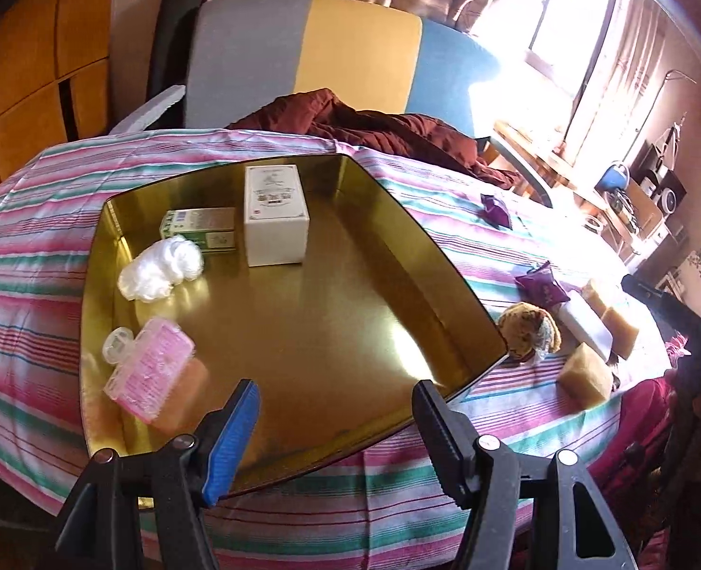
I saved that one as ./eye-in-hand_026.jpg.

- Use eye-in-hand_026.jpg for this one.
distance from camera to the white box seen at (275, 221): 0.221 metres.
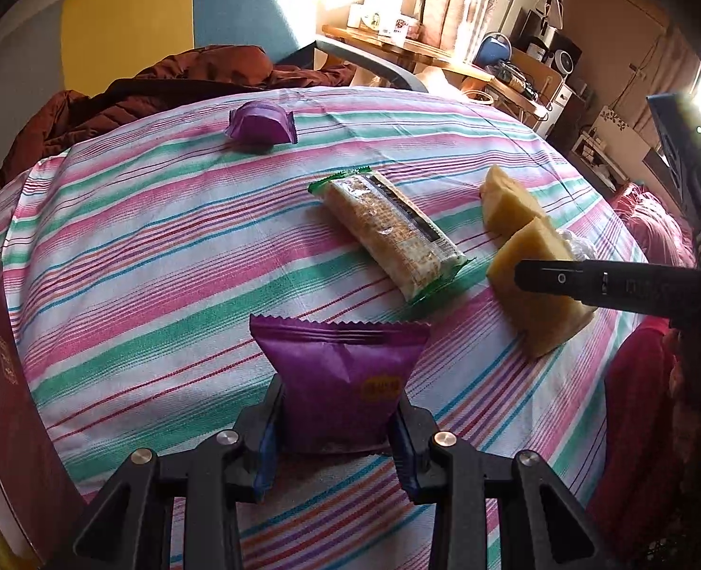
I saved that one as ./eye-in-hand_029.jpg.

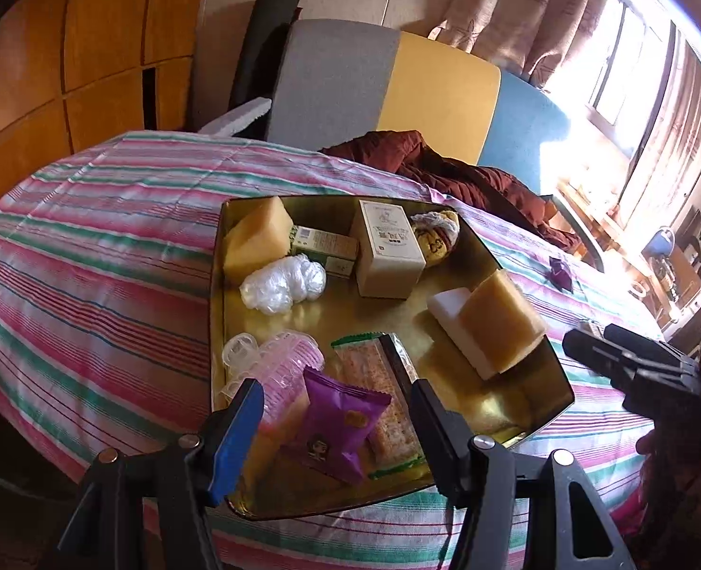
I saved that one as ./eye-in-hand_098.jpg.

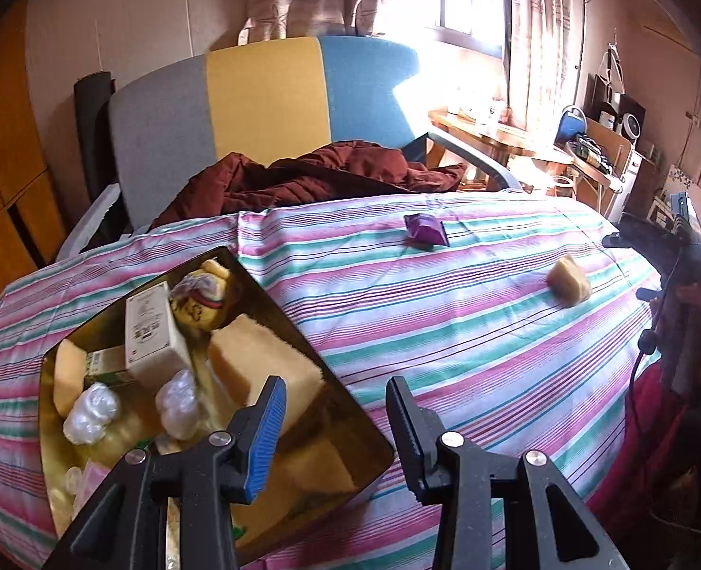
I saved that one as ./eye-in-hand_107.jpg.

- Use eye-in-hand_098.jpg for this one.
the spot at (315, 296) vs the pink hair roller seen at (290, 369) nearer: The pink hair roller seen at (290, 369).
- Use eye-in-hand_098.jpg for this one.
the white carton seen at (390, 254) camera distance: 0.252 metres.
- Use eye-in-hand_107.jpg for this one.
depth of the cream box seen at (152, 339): 0.206 metres.
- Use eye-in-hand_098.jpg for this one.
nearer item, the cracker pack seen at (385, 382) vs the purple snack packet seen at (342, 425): The purple snack packet.
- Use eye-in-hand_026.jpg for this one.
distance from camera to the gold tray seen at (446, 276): 0.234 metres.
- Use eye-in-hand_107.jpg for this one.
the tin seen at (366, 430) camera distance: 0.179 metres.
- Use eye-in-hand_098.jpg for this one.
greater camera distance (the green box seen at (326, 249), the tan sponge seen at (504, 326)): The green box.
